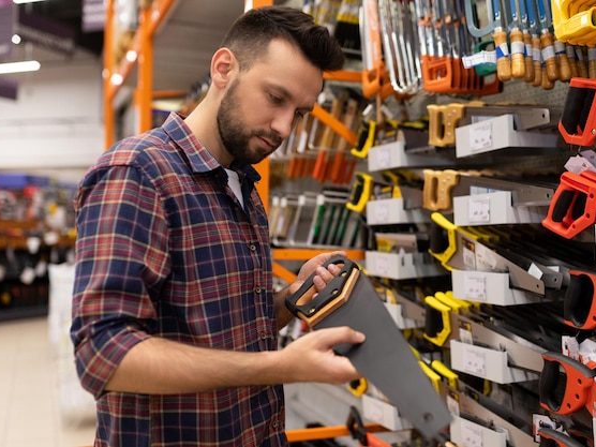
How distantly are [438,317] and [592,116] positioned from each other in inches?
41.2

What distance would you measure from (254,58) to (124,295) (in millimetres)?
612

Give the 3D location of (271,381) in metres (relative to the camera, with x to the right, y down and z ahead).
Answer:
(-0.05, 0.28, 1.03)

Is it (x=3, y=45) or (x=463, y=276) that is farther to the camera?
(x=3, y=45)

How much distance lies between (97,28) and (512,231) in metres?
7.29

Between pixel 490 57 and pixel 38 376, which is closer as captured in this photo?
pixel 490 57

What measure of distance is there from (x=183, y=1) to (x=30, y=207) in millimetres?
6402

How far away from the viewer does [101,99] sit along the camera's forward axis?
15.4 metres

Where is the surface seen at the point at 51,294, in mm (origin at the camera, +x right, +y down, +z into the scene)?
(-2229, 641, 5151)

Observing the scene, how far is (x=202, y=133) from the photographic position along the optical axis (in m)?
1.39

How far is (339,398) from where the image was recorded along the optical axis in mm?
3875

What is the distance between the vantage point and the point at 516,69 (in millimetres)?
1772

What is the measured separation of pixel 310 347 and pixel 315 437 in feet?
6.43

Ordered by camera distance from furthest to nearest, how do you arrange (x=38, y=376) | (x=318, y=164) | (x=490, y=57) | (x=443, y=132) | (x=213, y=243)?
(x=38, y=376) > (x=318, y=164) > (x=443, y=132) > (x=490, y=57) > (x=213, y=243)

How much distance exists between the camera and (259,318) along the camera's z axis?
4.55 ft

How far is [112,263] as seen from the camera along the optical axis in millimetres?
1064

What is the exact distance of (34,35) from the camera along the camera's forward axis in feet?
28.6

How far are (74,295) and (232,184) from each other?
508mm

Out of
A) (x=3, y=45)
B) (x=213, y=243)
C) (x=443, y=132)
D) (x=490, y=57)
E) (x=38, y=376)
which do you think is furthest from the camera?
(x=3, y=45)

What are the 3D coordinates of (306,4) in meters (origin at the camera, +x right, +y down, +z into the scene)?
(0.04, -1.23, 3.22)

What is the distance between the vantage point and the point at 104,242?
3.55 ft

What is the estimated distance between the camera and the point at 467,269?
214 centimetres

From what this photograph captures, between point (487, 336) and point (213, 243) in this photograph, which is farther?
point (487, 336)
